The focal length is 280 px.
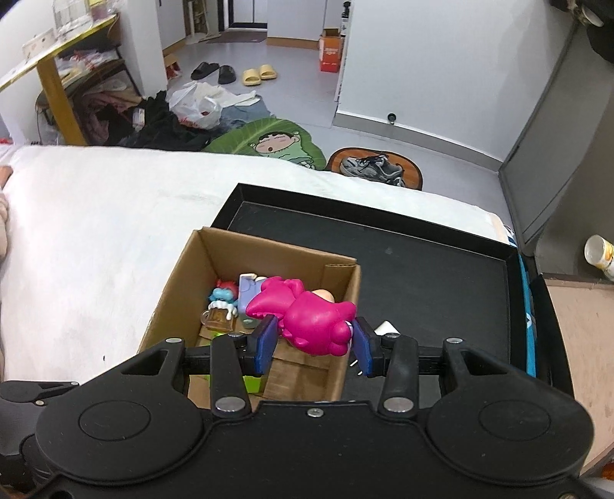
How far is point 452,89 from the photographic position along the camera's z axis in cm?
102.3

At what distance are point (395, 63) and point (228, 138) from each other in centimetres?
82.7

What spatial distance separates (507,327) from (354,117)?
1219 mm

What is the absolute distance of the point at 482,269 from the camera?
35.9 centimetres

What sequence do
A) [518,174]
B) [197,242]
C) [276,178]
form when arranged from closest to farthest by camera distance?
[197,242] → [276,178] → [518,174]

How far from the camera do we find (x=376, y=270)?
35.7 cm

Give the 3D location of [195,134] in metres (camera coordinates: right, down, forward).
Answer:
(-0.532, -0.521, 1.104)

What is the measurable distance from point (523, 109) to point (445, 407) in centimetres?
148.7

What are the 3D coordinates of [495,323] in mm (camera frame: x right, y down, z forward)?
(237, 93, 317)

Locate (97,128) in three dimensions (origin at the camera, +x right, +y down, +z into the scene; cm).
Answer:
(-113.8, -65.0, 105.6)

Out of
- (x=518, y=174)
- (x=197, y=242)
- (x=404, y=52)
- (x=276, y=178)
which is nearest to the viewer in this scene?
(x=197, y=242)

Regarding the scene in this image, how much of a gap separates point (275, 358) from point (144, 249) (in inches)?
9.36

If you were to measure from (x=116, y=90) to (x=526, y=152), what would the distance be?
7.077ft

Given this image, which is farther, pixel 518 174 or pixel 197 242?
pixel 518 174

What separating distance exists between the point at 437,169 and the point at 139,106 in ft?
5.301

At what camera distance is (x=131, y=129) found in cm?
115.0

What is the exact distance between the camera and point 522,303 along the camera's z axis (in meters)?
0.304

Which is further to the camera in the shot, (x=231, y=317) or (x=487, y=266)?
(x=487, y=266)

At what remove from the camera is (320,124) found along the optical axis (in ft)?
4.317

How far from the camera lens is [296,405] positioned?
0.058 meters

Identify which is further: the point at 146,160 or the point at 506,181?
the point at 506,181

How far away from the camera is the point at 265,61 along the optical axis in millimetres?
1732

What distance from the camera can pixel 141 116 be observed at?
118.3 centimetres
